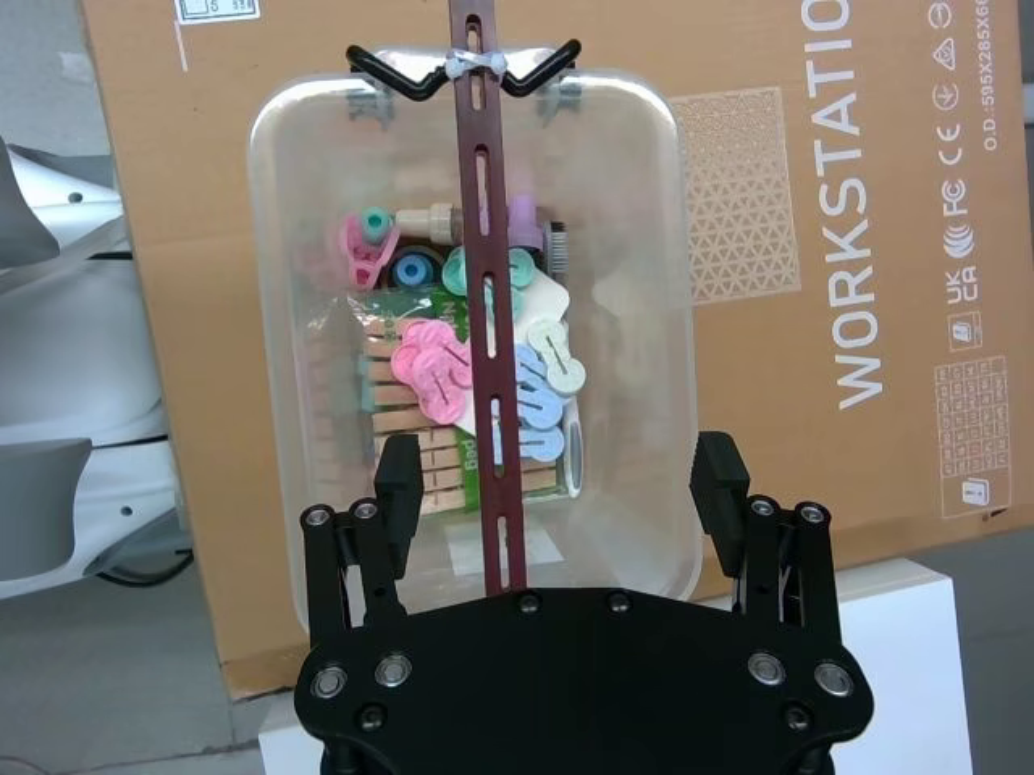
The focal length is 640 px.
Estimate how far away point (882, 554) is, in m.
0.501
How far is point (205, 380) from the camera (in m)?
0.421
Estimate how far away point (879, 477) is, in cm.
49.4
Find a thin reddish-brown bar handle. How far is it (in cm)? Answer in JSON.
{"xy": [482, 241], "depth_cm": 25.2}
